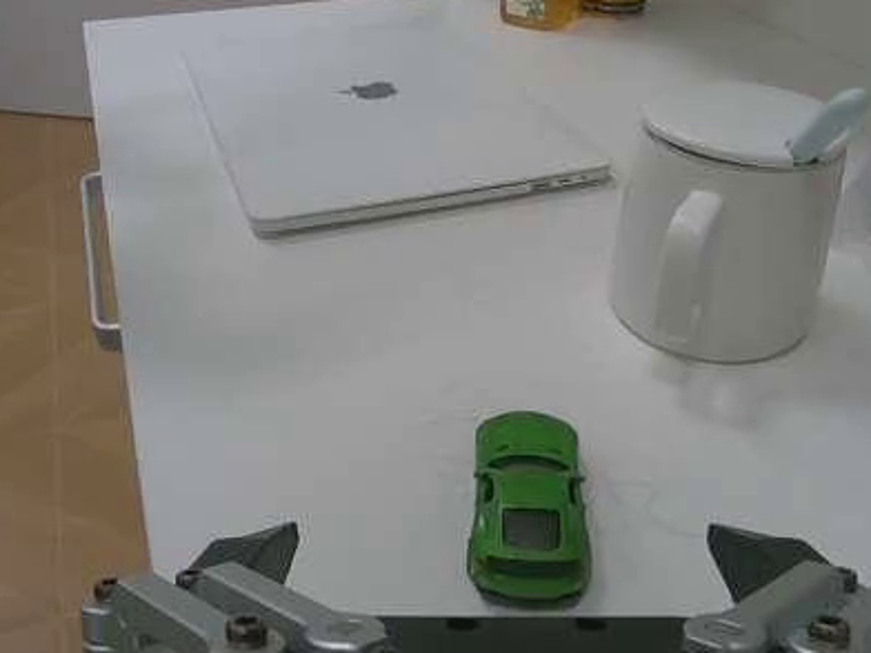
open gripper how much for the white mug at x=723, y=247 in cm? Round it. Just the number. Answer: 8
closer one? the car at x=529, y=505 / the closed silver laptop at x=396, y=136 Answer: car
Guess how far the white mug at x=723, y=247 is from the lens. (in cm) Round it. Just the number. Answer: 33
